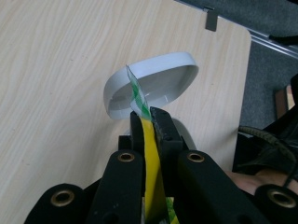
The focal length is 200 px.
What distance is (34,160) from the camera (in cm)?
25.8

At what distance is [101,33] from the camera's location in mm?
341

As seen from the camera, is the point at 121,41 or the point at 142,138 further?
the point at 121,41

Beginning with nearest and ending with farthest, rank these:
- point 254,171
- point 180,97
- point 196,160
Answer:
point 196,160 → point 254,171 → point 180,97

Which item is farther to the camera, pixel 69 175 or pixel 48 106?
pixel 48 106

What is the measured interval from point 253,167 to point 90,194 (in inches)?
8.42

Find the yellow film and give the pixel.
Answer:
(152, 158)

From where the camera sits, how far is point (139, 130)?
3.54 inches

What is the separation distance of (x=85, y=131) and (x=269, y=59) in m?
1.355

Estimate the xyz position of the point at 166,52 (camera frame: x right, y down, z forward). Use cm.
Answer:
(3.1, -10.3, 35.7)

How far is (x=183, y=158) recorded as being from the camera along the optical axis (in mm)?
73

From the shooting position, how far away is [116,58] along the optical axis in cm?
33.3

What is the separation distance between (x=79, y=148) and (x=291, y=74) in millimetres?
1430

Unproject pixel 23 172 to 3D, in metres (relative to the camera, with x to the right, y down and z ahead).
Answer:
(-0.164, 0.079, 0.250)

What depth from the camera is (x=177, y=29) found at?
14.89 inches

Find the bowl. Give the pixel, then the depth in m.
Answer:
[156, 79], 0.166 m

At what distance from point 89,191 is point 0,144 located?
0.866 feet

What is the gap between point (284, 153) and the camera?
0.698 feet

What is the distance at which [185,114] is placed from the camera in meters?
0.328
